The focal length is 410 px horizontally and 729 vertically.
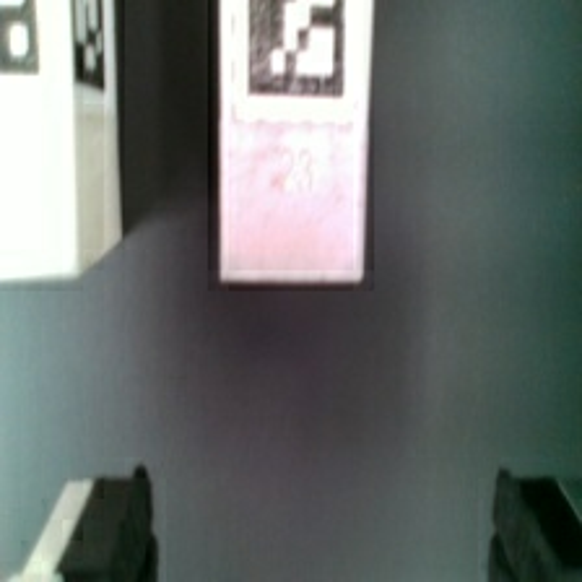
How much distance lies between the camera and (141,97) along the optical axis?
0.353 feet

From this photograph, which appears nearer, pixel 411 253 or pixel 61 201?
pixel 61 201

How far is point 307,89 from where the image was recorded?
0.083m

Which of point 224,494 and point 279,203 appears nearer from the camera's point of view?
point 279,203

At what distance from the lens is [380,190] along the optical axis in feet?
0.390

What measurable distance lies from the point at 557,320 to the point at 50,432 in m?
0.153

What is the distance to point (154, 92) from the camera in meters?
0.108

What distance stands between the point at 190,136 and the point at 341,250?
4.8 cm

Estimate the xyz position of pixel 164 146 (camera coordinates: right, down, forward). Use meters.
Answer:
(-0.035, -0.021, 0.110)

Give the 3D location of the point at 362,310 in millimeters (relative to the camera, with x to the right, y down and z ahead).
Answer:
(20, 4, 122)

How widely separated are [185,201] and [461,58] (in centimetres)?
8.1

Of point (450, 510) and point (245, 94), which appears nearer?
point (245, 94)

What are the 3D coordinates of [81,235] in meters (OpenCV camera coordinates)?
(-0.043, -0.006, 0.084)

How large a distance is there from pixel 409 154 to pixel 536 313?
5.1 cm

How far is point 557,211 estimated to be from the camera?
127 mm

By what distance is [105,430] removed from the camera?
0.116m

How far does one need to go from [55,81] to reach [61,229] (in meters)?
0.016

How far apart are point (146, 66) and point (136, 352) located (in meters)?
0.043

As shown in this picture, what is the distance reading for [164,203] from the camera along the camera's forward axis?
0.111 metres

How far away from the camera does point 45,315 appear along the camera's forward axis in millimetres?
110

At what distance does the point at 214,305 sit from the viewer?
116 millimetres
